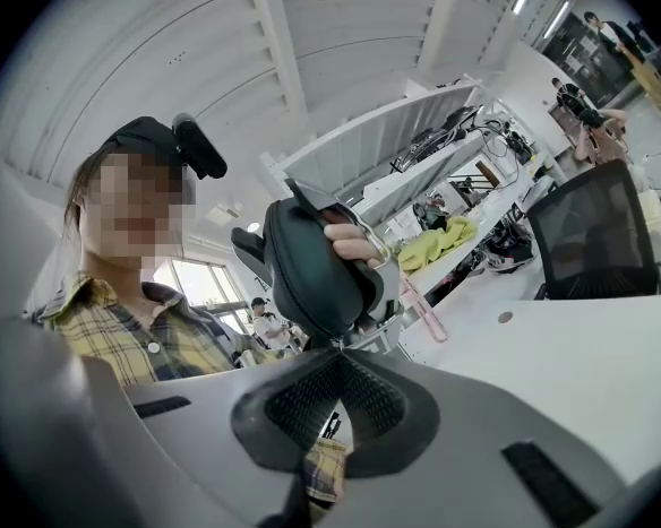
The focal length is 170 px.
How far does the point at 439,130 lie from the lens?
82.6 centimetres

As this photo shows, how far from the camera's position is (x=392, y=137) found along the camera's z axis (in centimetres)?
106.3

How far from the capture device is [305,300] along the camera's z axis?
0.098m

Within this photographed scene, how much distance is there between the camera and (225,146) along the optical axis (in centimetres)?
146.6

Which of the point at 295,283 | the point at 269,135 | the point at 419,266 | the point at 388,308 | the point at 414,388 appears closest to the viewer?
the point at 414,388

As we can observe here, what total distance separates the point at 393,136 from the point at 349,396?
1.489 meters

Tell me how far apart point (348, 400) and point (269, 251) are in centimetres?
11.3

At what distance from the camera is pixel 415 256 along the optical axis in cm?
80.7

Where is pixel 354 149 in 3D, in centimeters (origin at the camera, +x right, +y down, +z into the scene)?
(15.1, -74.5, 98.4)

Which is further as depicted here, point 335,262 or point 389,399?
point 335,262

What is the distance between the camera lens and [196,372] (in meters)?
0.146

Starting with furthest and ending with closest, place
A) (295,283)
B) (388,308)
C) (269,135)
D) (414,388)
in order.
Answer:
1. (269,135)
2. (388,308)
3. (295,283)
4. (414,388)

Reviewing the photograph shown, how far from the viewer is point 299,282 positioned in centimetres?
10.1

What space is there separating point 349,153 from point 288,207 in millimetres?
1075

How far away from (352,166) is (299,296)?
128.5 centimetres

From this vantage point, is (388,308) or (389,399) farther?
(388,308)

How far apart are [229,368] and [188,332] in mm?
74

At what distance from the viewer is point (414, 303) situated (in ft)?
1.889

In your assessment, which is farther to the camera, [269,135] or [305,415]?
[269,135]

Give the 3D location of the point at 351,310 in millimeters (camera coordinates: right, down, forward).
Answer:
(13, 29, 105)

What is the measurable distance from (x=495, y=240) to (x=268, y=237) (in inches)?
59.70

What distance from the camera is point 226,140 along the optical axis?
141.4 cm

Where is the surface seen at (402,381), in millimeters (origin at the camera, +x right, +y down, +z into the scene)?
(31, 51, 62)
